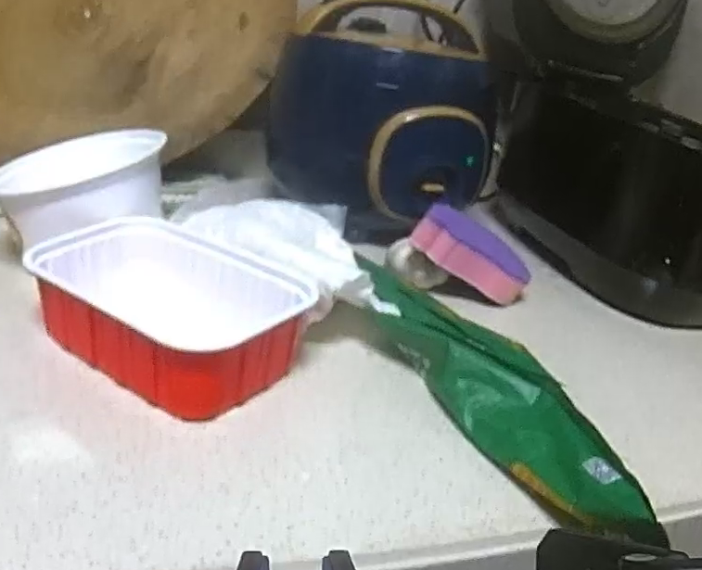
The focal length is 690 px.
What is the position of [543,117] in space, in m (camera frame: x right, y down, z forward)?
(0.195, -0.174, 0.672)

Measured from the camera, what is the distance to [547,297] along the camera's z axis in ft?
1.999

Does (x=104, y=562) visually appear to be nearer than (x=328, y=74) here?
Yes

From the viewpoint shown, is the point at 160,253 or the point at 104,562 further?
the point at 160,253

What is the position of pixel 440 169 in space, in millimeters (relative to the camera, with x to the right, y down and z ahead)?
(79, -102, 600)

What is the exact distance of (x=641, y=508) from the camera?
0.971 feet

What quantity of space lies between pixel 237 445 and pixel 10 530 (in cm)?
12.9

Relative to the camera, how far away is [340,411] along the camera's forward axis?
1.314ft

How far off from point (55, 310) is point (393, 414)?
217 millimetres

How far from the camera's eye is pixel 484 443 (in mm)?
381

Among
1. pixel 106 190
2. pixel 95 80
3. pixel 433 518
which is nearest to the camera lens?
pixel 433 518

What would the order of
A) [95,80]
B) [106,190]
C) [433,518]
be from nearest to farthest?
[433,518]
[106,190]
[95,80]

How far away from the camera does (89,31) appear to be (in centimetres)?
64.0

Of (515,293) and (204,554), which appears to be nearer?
(204,554)

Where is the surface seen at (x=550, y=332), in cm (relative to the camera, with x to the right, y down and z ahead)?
(16.1, 3.4, 54.3)

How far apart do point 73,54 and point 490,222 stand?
482 mm

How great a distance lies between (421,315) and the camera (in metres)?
0.485

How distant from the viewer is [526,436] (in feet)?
1.202

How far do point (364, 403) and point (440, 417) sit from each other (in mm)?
47

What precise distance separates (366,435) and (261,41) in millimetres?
458

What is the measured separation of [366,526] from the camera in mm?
317

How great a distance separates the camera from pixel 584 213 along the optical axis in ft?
2.014

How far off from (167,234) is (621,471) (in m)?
0.334
